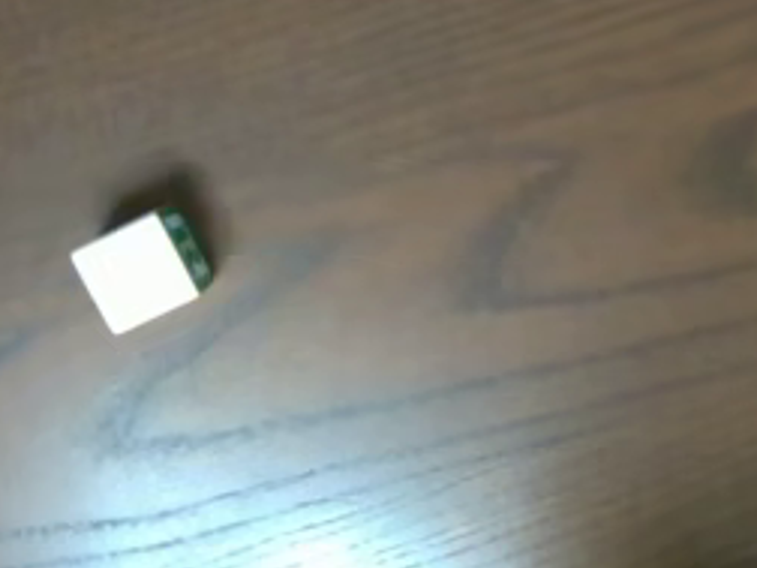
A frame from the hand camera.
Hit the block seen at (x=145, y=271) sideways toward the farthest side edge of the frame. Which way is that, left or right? right
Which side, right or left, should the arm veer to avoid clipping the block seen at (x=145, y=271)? right
